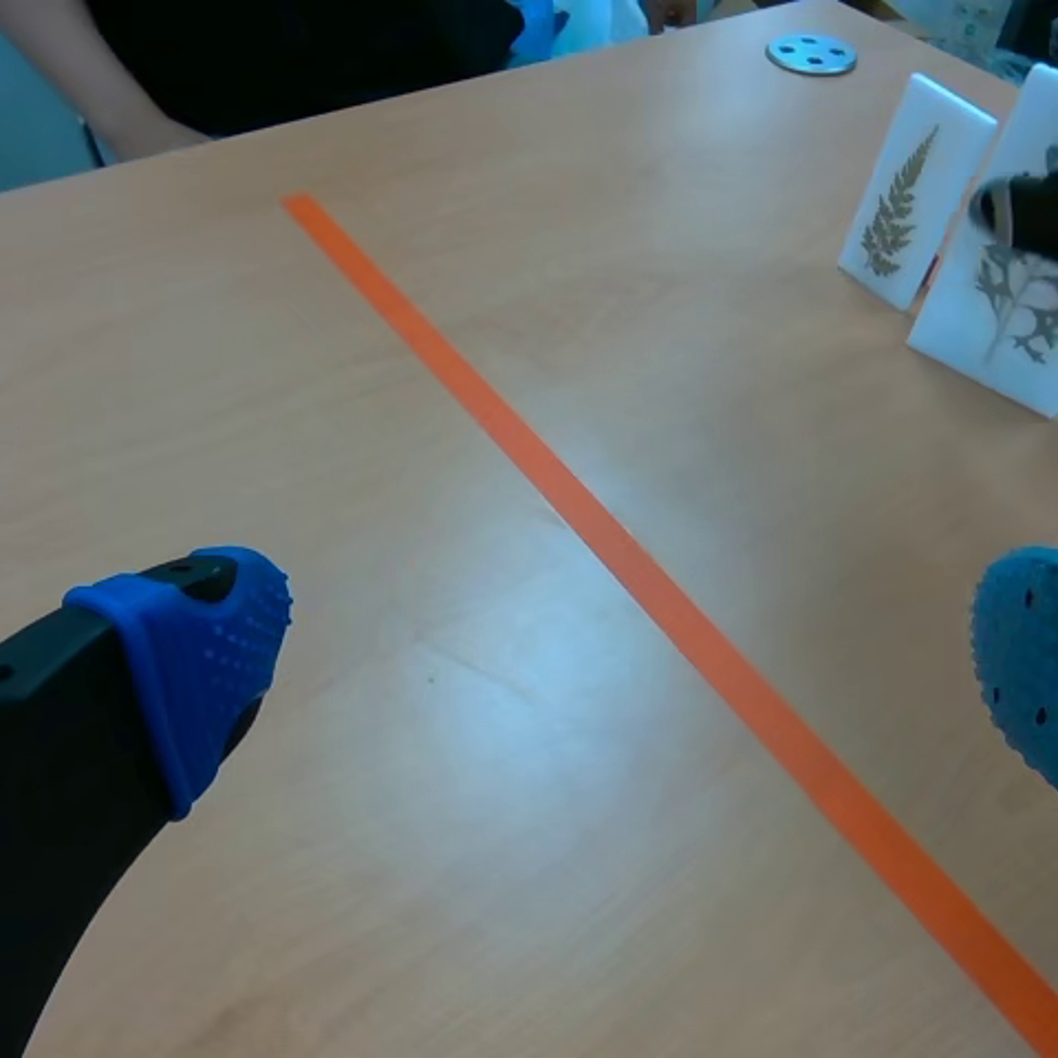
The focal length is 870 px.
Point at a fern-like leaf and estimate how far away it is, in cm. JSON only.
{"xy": [907, 177], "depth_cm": 47.6}
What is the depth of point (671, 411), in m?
0.442
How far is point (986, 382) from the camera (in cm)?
47.1
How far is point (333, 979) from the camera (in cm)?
27.0
